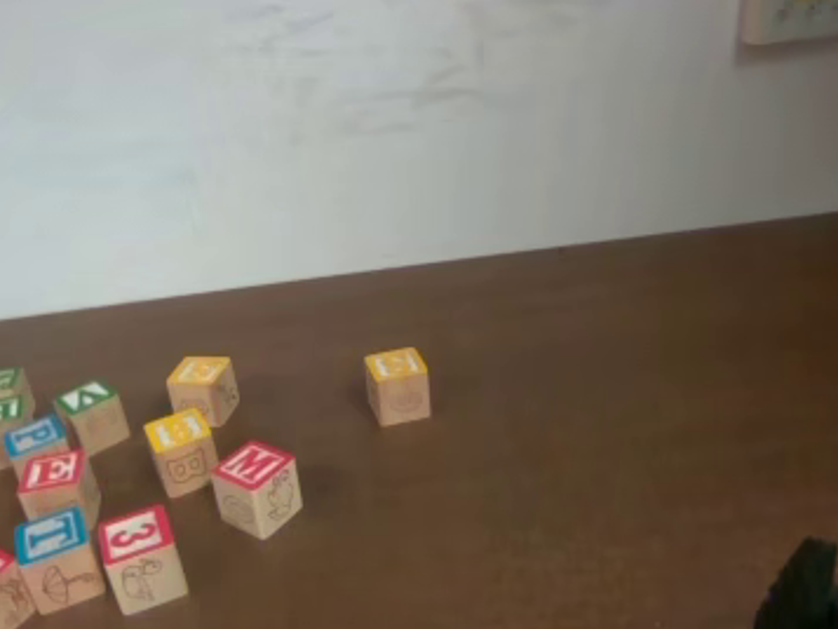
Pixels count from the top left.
What's the minimum gripper opening that fits around the cube seen at (59,566)? Use cm. A rough figure will do. Write numbers in words.
Answer:
Three centimetres
I'd like to know the width of the block seen at (137,545). Use cm. A rough figure will do. Write numbers in words.
Answer:
Three centimetres
What's the distance to the block seen at (137,545) from the camera position? Use cm. A rough figure will do. Write numbers in words.
Answer:
Thirty-three centimetres
Find the depth of the cube seen at (59,566). Use cm. A rough figure will do. Write numbers in words.
Answer:
Thirty-three centimetres
